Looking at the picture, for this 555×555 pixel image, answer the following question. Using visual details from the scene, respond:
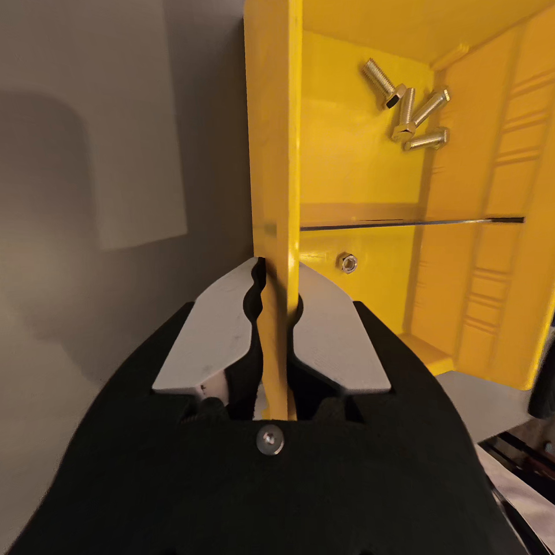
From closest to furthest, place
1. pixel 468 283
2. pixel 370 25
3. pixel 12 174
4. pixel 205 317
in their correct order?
pixel 205 317, pixel 12 174, pixel 370 25, pixel 468 283

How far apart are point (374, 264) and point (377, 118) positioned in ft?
0.408

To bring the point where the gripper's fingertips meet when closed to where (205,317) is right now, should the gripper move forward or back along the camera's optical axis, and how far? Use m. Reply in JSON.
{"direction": "back", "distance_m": 0.057}

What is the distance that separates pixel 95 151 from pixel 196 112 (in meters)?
0.066

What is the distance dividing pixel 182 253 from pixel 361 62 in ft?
0.653

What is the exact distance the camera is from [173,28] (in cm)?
13.9

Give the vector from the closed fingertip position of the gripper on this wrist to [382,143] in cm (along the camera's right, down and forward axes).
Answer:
(9.1, -10.6, 5.7)

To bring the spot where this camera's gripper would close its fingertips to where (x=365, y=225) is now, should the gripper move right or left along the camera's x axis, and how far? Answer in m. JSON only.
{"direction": "right", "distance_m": 0.068}

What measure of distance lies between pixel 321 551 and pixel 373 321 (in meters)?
0.062

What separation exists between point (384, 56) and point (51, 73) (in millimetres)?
224

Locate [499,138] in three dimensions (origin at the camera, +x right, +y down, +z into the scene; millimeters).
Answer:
(173, -108, 181)

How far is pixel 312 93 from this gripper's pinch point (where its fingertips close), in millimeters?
131

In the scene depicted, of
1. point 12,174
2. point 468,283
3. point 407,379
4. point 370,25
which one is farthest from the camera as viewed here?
point 468,283

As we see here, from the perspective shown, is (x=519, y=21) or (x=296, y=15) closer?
(x=296, y=15)

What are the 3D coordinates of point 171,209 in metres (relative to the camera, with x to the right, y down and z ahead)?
(-0.073, -0.047, 0.160)

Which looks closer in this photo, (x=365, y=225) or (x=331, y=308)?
(x=331, y=308)

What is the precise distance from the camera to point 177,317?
0.286ft

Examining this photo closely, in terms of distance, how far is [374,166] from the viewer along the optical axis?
0.203 meters

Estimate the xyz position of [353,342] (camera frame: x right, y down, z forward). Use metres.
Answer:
(0.025, 0.021, 0.077)

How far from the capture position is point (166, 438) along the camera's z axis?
0.050m

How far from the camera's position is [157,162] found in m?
0.152

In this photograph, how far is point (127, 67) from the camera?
0.136 m

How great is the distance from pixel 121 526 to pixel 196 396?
26 millimetres

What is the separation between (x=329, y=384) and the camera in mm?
65

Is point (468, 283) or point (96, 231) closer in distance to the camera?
point (96, 231)

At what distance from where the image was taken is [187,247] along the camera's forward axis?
169mm

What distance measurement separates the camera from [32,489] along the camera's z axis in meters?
0.169
